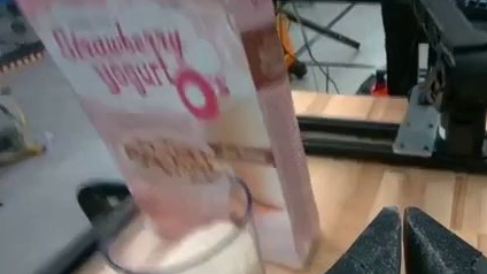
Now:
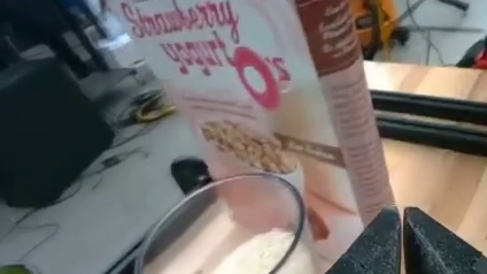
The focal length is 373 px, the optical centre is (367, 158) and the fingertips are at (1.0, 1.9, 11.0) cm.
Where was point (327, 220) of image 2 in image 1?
[256, 217]
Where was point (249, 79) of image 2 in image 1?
[189, 95]
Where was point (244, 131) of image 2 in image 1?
[174, 145]
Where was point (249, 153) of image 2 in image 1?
[178, 165]
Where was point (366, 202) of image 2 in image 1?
[292, 197]
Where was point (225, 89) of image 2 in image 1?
[160, 106]
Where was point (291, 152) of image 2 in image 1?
[223, 159]
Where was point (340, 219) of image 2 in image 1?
[266, 215]
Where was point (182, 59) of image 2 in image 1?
[116, 80]
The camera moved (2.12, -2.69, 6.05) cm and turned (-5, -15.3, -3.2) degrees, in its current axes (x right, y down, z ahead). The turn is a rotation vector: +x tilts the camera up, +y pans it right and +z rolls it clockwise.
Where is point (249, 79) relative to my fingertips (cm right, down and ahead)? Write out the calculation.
Match in image 1: (189, 95)
Lens distortion: small
With the camera's turn undone = (189, 95) rotated by (5, 15.3, 3.2) degrees = (302, 61)
Disparity in x = 302 − 249 = 53 px
Pixels from centre = 302 − 367 = -65 px
Depth = (focal length × move right − pixels from centre × move ahead) ÷ disparity = (373 × 2.12 − (-65) × 6.05) ÷ 53 = (790.76 − (-393.25)) ÷ 53 = 1184.01 ÷ 53 = 22.3 cm
Right of the camera = (x − centre x) × depth ÷ focal length = (249 − 367) × 22.3 ÷ 373 = -7.1 cm
Down from the camera = (y − centre y) × depth ÷ focal length = (79 − 158) × 22.3 ÷ 373 = -4.7 cm
From the fingertips = (right, down, depth) − fingertips = (-7.1, -4.7, 22.3) − (1.0, 1.9, 11.0) = (-8.1, -6.6, 11.3) cm
Between the fingers? no
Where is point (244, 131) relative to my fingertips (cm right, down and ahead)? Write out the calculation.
Match in image 1: (174, 145)
Lens distortion: small
With the camera's turn undone = (174, 145) rotated by (5, 15.3, 3.2) degrees = (288, 108)
Disparity in x = 288 − 244 = 44 px
Pixels from centre = 288 − 367 = -79 px
Depth = (focal length × move right − pixels from centre × move ahead) ÷ disparity = (373 × 2.12 − (-79) × 6.05) ÷ 44 = (790.76 − (-477.95)) ÷ 44 = 1268.71 ÷ 44 = 28.8 cm
Right of the camera = (x − centre x) × depth ÷ focal length = (244 − 367) × 28.8 ÷ 373 = -9.5 cm
Down from the camera = (y − centre y) × depth ÷ focal length = (131 − 158) × 28.8 ÷ 373 = -2.1 cm
From the fingertips = (right, down, depth) − fingertips = (-9.5, -2.1, 28.8) − (1.0, 1.9, 11.0) = (-10.5, -4.0, 17.8) cm
Between the fingers? no
